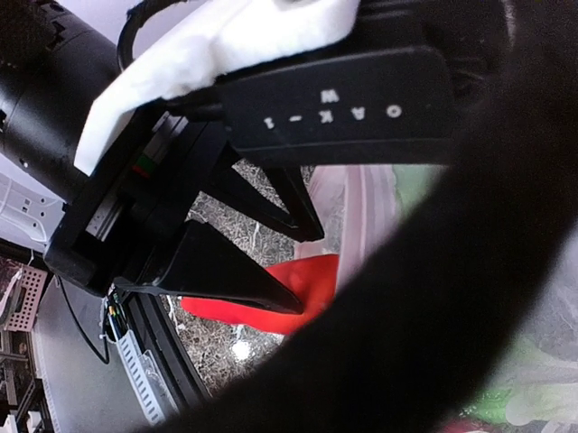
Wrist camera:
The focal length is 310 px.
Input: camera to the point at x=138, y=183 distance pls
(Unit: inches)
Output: Maybe 2.9 in.
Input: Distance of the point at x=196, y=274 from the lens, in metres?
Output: It's 0.081 m away.
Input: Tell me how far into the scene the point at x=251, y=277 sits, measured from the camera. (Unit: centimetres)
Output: It's about 9.9 cm away.
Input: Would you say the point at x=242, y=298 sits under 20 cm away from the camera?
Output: Yes.
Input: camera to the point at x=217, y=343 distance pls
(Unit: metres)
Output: 0.332 m, roughly.
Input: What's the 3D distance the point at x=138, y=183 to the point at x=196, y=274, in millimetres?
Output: That's roughly 29 mm.
